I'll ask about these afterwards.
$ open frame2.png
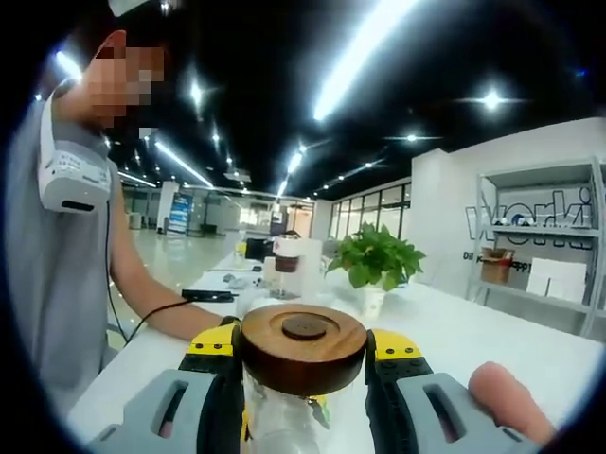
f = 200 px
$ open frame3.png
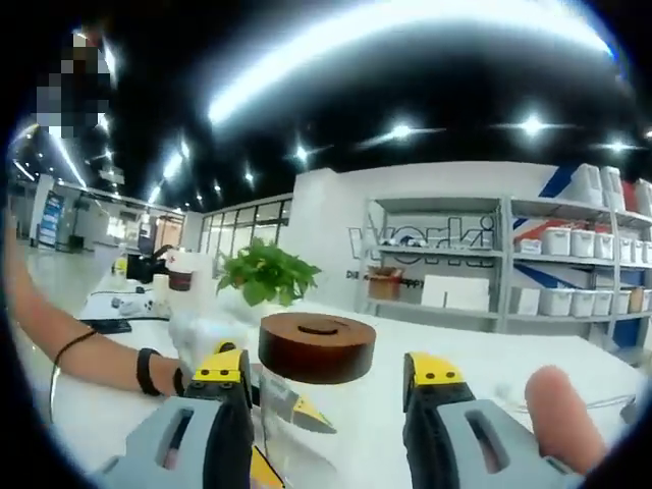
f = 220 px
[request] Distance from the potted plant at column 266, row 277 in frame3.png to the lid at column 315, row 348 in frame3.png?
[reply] 0.62 metres
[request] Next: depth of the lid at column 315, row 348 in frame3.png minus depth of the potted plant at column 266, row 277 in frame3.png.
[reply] -0.59 metres
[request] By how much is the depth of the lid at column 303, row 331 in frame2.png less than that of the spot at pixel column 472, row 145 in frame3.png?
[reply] 2.19 metres
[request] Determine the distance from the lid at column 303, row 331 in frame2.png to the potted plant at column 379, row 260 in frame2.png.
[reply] 0.61 metres
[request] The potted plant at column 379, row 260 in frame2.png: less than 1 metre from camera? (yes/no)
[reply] yes
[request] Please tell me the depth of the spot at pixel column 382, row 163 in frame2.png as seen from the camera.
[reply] 3.94 metres
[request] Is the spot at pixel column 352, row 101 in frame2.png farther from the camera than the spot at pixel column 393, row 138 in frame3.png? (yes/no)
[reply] no
